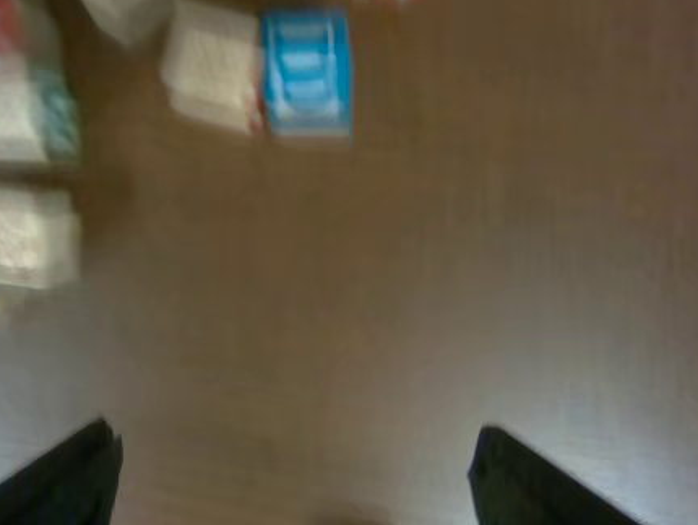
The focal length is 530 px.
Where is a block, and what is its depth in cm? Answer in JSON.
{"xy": [309, 88], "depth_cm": 18.8}
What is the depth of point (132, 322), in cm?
24.1
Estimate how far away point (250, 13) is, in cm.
21.6
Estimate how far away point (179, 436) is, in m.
0.247
